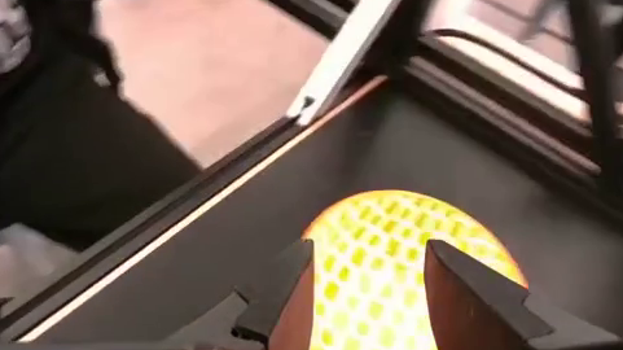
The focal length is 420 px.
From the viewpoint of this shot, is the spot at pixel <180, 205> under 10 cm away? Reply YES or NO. NO
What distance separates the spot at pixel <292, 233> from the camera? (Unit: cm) Looks like 28.8 cm.
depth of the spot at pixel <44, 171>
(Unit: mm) Around 393 mm.
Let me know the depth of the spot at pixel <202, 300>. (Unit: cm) Estimated at 24.6 cm.
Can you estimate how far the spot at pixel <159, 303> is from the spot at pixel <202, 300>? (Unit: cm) It comes to 2.4 cm.
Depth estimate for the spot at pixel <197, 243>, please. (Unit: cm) The spot at pixel <197, 243> sits about 27.1 cm away.
